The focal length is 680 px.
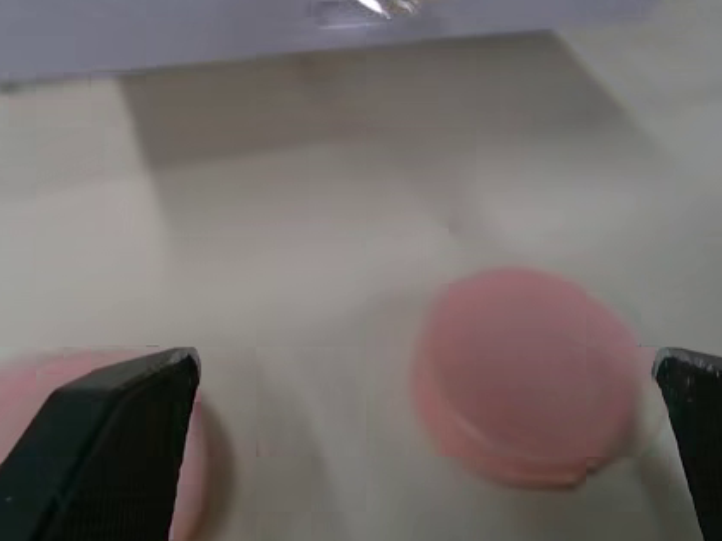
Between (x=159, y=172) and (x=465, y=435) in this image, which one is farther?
(x=159, y=172)

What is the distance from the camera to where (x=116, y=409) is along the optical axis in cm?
7.1

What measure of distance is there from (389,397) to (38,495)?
0.355ft

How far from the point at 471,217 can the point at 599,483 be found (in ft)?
0.295

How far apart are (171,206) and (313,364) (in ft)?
0.230

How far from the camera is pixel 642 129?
248 millimetres

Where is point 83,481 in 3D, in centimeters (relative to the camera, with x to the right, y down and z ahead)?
(-2.6, 2.0, 6.2)

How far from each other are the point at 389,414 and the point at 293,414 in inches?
0.89

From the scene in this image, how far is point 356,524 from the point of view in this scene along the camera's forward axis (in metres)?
0.140

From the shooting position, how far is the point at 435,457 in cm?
15.1

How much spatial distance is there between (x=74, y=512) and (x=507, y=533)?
4.03 inches

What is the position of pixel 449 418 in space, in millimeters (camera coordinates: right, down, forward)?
(19, 33, 148)

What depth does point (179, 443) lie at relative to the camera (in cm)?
9.3

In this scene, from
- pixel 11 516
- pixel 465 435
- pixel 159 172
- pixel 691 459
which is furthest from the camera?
pixel 159 172

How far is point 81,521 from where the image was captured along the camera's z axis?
61 millimetres

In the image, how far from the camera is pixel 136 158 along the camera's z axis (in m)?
0.214

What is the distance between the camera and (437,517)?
0.464 feet

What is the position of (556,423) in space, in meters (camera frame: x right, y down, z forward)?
(0.042, 0.033, 0.145)

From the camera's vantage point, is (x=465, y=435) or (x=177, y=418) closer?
(x=177, y=418)

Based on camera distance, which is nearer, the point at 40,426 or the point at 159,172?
the point at 40,426

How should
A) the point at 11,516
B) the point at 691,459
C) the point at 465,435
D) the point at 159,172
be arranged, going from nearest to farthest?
the point at 11,516
the point at 691,459
the point at 465,435
the point at 159,172

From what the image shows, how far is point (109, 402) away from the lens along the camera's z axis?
7.1cm
